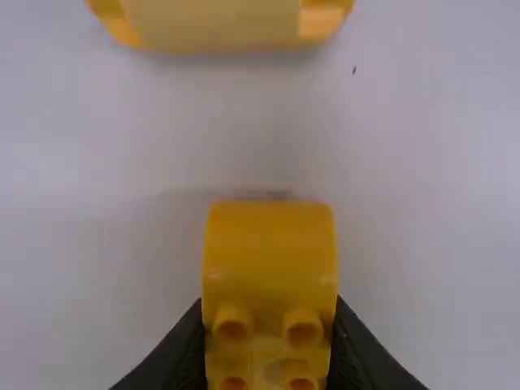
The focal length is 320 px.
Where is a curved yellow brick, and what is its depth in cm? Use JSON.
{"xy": [270, 244], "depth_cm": 7.7}
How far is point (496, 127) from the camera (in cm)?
9.0
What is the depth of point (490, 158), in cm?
9.2
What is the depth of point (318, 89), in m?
0.089
